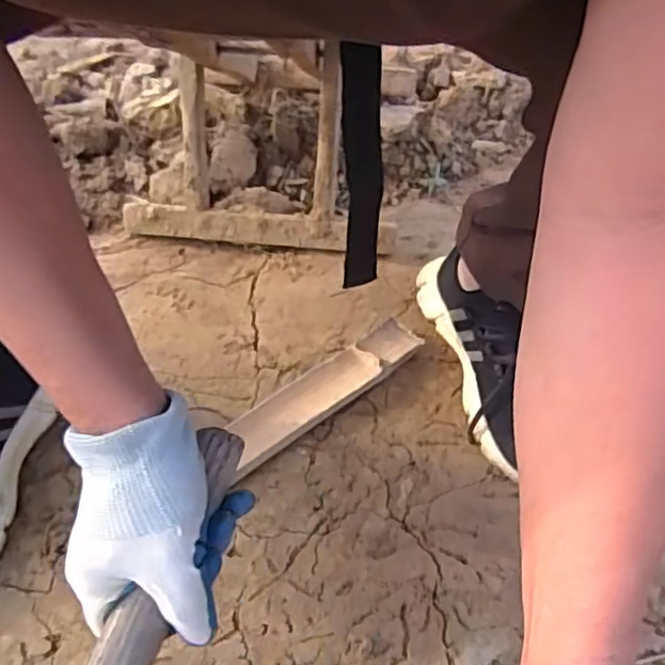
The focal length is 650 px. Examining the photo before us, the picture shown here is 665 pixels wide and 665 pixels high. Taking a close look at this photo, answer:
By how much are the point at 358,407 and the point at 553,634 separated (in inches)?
12.39

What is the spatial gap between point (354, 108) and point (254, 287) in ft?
0.911

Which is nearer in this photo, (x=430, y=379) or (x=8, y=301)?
(x=8, y=301)

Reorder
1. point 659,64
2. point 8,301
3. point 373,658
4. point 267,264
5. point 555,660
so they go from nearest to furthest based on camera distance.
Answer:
point 659,64
point 555,660
point 8,301
point 373,658
point 267,264

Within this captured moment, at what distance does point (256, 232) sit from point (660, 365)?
501 millimetres

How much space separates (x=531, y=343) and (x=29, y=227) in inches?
9.33

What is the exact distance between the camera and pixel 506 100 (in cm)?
79.3

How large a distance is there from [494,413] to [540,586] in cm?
25.0

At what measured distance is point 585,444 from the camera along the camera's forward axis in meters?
0.273

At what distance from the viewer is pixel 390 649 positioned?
1.414 feet

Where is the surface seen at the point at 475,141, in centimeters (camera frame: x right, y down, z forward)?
(16.7, -21.6, 79.2)

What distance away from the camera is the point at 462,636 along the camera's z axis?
43.7cm

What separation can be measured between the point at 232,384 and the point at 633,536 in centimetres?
39.1

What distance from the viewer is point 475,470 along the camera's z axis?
1.716ft

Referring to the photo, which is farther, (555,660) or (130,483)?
(130,483)

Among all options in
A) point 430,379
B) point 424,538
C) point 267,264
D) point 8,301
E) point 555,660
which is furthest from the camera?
point 267,264

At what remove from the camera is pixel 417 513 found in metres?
0.497

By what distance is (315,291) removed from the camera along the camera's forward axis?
66.0 cm

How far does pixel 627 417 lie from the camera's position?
0.262 meters

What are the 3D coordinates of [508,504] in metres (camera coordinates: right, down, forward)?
(0.141, 0.137, 0.500)

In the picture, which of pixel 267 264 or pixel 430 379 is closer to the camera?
pixel 430 379

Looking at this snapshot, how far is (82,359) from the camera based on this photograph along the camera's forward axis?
1.035 feet

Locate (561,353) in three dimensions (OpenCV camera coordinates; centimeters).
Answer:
(10.1, 1.0, 28.5)
